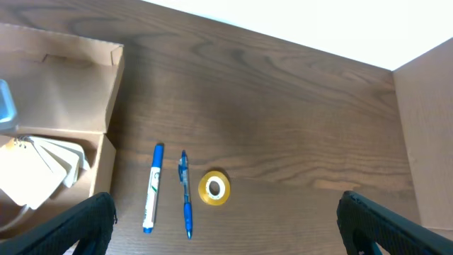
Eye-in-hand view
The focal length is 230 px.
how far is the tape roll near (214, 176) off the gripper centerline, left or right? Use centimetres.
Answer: left 1.9 centimeters
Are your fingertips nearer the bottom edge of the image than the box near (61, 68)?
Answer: yes
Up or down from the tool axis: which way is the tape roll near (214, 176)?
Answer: down
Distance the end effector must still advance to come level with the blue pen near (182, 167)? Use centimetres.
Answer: 26.5 centimeters
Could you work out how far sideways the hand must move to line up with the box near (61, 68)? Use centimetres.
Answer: left 23.9 centimeters
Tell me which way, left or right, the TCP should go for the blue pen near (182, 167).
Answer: left
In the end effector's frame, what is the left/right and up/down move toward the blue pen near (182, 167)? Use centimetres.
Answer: left 7.5 centimeters / down 16.2 centimeters
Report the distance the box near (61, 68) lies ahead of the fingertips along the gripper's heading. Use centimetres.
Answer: 26.4 centimeters
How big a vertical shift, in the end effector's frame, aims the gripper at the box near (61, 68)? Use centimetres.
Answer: up 1.0 centimeters
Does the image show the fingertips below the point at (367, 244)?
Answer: no
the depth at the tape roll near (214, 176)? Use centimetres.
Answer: 40.3 centimeters
